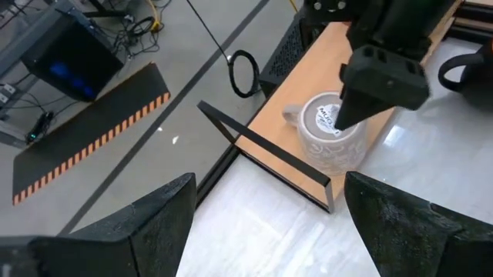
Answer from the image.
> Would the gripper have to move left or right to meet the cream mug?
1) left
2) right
2
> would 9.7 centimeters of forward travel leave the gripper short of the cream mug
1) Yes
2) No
1
